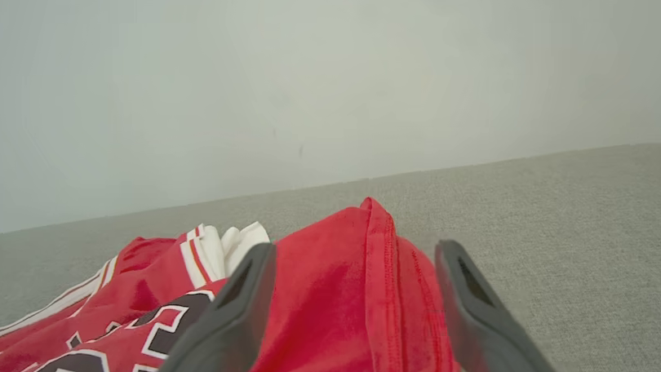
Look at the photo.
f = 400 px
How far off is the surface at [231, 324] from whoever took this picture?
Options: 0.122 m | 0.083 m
0.083 m

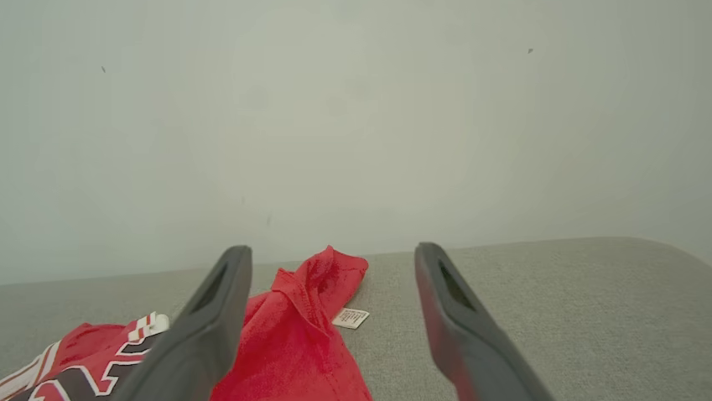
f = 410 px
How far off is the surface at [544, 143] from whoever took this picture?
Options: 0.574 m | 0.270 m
0.574 m

